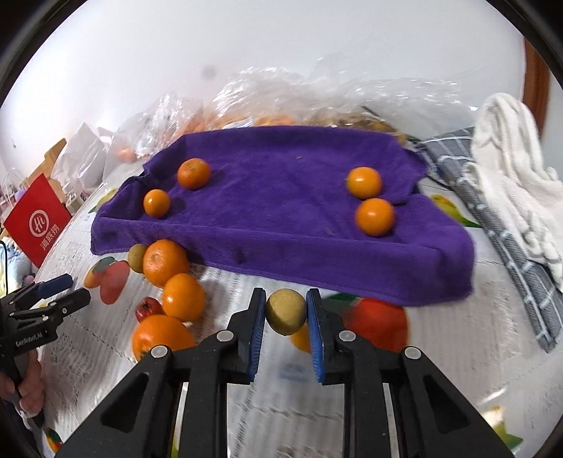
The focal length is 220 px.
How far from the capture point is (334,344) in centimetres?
7.4

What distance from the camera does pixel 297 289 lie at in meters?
0.154

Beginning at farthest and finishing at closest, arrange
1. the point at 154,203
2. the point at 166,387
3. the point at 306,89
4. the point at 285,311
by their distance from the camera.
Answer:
the point at 306,89, the point at 154,203, the point at 285,311, the point at 166,387

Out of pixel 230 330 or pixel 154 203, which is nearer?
pixel 230 330

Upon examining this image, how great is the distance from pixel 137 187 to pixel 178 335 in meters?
0.209

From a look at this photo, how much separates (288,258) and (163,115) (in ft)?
1.263

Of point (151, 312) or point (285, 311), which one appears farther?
point (151, 312)

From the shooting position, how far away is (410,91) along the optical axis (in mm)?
211

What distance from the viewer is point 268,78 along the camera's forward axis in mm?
294

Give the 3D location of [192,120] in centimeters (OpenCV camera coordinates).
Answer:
(-17.0, -21.7, 32.4)

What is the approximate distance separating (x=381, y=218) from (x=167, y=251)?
0.169m

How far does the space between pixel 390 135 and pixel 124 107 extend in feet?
2.137

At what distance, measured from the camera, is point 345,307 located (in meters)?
0.141

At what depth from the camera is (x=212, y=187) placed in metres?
0.242

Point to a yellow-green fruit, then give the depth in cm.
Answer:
[285, 312], 10.5 cm

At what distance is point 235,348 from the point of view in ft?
0.241

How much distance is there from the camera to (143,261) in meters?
0.148

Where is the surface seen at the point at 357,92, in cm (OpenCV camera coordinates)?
(10.2, -20.9, 24.4)
